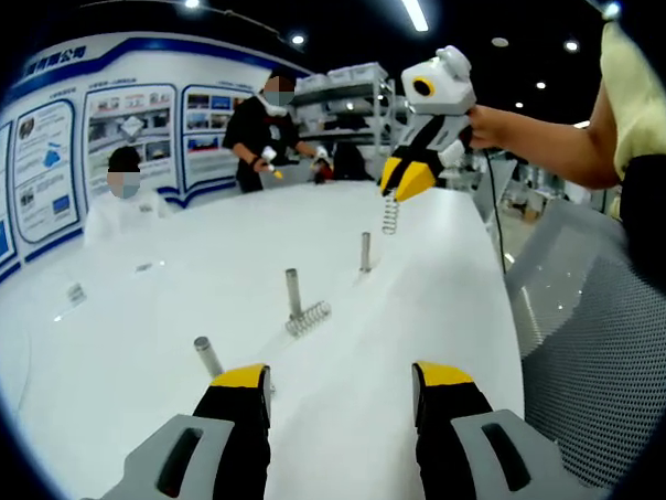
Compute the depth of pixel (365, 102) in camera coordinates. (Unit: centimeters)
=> 319.3cm.
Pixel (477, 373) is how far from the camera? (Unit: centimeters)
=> 15.7cm.
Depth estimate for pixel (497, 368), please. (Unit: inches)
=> 6.2in.
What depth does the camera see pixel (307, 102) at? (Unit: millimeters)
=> 2658mm.
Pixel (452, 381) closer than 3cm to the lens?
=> No.
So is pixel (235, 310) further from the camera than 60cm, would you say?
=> No.
